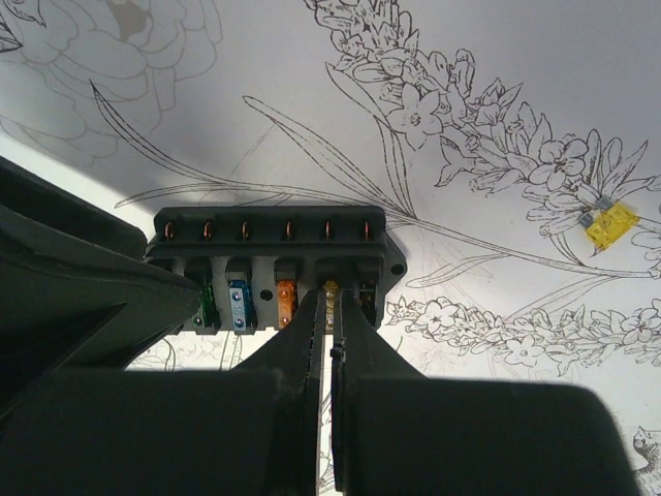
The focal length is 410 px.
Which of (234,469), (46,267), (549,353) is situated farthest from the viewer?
(549,353)

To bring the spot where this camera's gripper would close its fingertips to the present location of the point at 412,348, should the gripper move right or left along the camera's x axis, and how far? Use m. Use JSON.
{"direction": "right", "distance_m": 0.045}

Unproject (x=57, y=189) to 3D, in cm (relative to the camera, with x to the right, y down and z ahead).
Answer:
(-8.3, -1.8, 12.1)

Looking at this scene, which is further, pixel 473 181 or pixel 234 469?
pixel 473 181

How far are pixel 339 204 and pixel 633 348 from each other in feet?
0.55

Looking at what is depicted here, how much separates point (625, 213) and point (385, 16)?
0.412 feet

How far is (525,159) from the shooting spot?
0.524ft

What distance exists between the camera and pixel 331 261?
159mm

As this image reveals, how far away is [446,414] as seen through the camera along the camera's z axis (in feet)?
0.11

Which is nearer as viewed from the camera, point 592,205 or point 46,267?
point 46,267

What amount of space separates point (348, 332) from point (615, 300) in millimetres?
158

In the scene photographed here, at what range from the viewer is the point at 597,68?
0.14 m

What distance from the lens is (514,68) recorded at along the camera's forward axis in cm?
14.5

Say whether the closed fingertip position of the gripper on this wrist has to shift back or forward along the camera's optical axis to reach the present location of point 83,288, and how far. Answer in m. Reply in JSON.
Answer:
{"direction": "back", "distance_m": 0.052}

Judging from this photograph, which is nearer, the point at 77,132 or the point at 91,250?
the point at 91,250

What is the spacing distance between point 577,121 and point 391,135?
0.232 ft

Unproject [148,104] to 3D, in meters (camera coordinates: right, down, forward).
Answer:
(-0.069, -0.054, 0.150)

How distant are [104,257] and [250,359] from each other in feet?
0.15

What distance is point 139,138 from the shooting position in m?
0.16

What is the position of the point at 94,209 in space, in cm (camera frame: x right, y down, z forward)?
(-7.8, -1.4, 13.2)

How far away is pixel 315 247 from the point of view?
15.8 cm

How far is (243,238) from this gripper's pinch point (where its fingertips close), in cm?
4.0

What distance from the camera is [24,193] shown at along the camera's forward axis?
0.11 meters

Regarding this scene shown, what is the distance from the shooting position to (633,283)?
7.31 inches

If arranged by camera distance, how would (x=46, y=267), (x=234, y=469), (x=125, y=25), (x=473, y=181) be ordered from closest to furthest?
(x=234, y=469), (x=46, y=267), (x=125, y=25), (x=473, y=181)

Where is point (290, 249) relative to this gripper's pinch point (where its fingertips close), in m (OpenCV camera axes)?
(-0.011, -0.018, 0.009)

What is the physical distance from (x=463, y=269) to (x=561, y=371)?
8.6 centimetres
